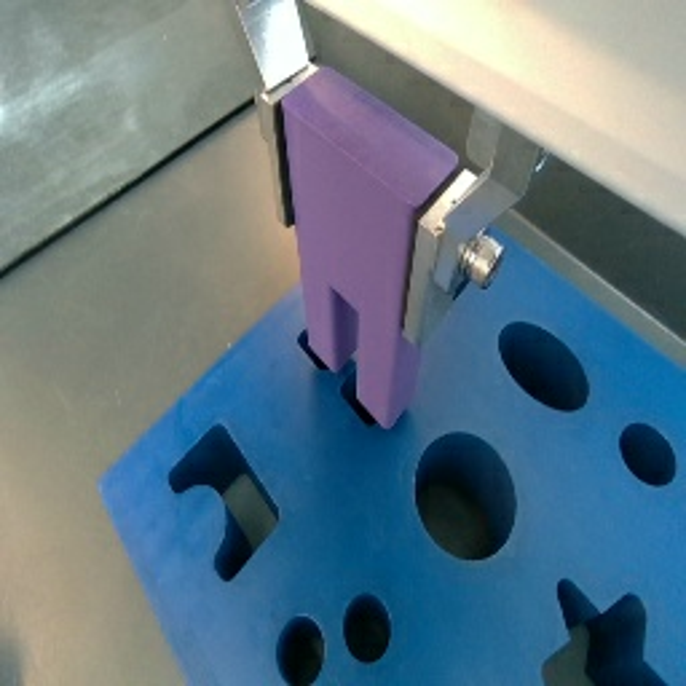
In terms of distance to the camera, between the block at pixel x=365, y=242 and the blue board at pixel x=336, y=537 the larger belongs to the blue board.
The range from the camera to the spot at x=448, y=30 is 8 centimetres.
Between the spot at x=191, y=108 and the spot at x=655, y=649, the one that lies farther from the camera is the spot at x=191, y=108.
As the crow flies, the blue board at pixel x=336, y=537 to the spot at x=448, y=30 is 15 centimetres.
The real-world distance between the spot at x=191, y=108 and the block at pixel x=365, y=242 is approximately 32 centimetres.
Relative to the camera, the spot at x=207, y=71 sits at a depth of 39 centimetres.
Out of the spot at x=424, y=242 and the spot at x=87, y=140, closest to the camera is the spot at x=424, y=242.
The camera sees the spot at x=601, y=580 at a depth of 16 centimetres.
